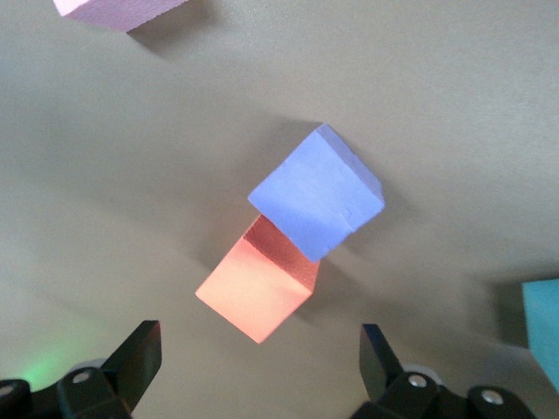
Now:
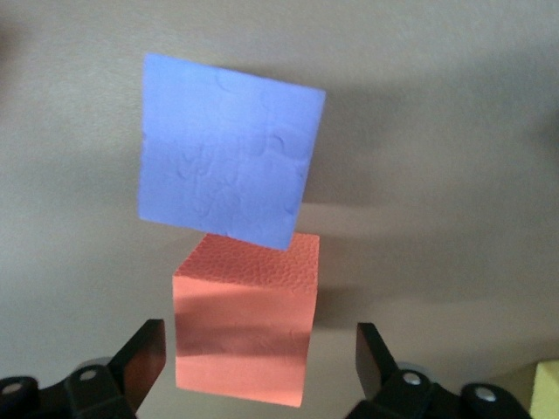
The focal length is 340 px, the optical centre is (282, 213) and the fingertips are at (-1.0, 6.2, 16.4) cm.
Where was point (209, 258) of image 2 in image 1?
[260, 235]
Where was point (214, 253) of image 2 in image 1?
[263, 233]
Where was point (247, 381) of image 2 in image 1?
[240, 314]
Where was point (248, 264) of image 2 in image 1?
[280, 253]
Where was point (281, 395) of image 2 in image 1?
[253, 332]
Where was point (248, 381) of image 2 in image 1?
[240, 315]
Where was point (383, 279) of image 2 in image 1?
[340, 301]
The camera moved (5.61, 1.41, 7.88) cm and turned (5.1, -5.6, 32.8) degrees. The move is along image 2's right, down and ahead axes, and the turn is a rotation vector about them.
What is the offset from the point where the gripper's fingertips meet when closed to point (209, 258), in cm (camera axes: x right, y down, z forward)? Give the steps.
Same point in image 1: (260, 235)
Lens distortion: small
Without the rotation = (260, 235) rotated by (-5.1, 5.6, -32.8) degrees = (316, 263)
Shift in x = 316 − 209 = 107 px
Pixels from centre = 316 − 282 = 34 px
Depth = (focal length × move right − pixels from centre × move ahead) ÷ shift = (340 × 5.61 − 34 × 7.88) ÷ 107 = (1907.4 − 267.92) ÷ 107 = 1639.48 ÷ 107 = 15.3 cm
Right of the camera = (x − centre x) × depth ÷ focal length = (209 − 282) × 15.3 ÷ 340 = -3.3 cm
Down from the camera = (y − centre y) × depth ÷ focal length = (258 − 213) × 15.3 ÷ 340 = 2.0 cm
From the fingertips = (right, down, depth) − fingertips = (-3.3, 2.0, 15.3) − (-1.0, 6.2, 16.4) = (-2.3, -4.2, -1.1) cm
Between the fingers? no
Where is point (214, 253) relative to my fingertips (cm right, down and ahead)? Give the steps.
Same point in image 1: (263, 233)
Lens distortion: small
Without the rotation = (263, 233) rotated by (-5.1, 5.6, -32.8) degrees = (317, 260)
Shift in x = 317 − 214 = 103 px
Pixels from centre = 317 − 282 = 35 px
Depth = (focal length × move right − pixels from centre × move ahead) ÷ shift = (340 × 5.61 − 35 × 7.88) ÷ 103 = (1907.4 − 275.8) ÷ 103 = 1631.6 ÷ 103 = 15.8 cm
Right of the camera = (x − centre x) × depth ÷ focal length = (214 − 282) × 15.8 ÷ 340 = -3.2 cm
Down from the camera = (y − centre y) × depth ÷ focal length = (253 − 213) × 15.8 ÷ 340 = 1.9 cm
From the fingertips = (right, down, depth) − fingertips = (-3.2, 1.9, 15.8) − (-1.0, 6.2, 16.4) = (-2.2, -4.3, -0.6) cm
Between the fingers? no
